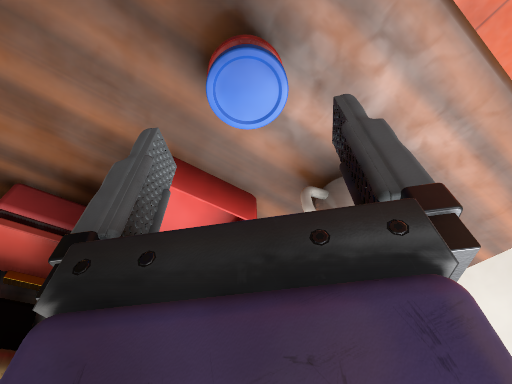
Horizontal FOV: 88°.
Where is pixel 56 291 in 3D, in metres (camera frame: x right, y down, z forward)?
(-0.048, 0.024, 0.064)

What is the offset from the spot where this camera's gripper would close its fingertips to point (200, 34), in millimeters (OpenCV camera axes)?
(-37, -85, 47)

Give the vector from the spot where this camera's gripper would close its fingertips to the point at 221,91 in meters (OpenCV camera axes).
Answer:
(-0.021, -0.041, 0.042)

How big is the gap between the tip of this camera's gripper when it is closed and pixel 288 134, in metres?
0.116

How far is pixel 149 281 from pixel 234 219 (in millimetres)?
274

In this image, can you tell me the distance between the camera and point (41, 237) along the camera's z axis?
268 millimetres

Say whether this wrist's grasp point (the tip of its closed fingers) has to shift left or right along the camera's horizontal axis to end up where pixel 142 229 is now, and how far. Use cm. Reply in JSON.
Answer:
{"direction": "left", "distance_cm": 4.4}

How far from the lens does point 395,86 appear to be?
0.228 m

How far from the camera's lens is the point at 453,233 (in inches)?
2.68

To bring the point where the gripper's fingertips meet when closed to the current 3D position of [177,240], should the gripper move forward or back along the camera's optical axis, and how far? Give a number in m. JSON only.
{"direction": "back", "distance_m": 0.081}

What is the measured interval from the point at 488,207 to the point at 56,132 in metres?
0.502

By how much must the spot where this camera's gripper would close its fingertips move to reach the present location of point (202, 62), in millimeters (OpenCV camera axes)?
(-38, -71, 60)

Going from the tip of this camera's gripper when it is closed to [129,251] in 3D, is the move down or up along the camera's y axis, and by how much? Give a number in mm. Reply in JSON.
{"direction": "down", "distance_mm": 48}

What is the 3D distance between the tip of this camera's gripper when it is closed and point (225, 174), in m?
0.143

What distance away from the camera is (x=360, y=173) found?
0.107m

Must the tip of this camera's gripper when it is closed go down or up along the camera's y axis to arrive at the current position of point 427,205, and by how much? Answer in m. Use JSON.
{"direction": "down", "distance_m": 0.037}

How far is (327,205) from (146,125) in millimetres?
198

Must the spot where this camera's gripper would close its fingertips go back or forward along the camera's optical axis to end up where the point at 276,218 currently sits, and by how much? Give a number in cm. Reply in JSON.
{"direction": "back", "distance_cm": 8.1}

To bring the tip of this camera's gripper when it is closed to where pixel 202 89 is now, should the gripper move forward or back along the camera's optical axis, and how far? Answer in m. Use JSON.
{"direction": "forward", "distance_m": 0.075}

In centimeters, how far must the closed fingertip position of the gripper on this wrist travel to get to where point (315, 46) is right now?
11.0
